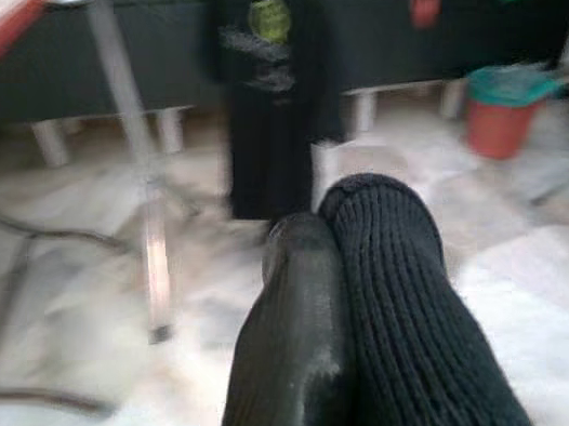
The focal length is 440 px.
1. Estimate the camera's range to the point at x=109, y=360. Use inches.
The depth is 38.1in.
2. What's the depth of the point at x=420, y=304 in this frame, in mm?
The camera is 63mm from the point at x=420, y=304.
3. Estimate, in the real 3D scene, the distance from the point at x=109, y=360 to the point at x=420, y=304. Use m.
That's roughly 1.031m.
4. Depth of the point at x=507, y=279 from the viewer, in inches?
The camera is 42.6in from the point at x=507, y=279.
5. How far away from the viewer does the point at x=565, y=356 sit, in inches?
Depth: 35.8in.
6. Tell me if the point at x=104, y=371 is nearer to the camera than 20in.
no
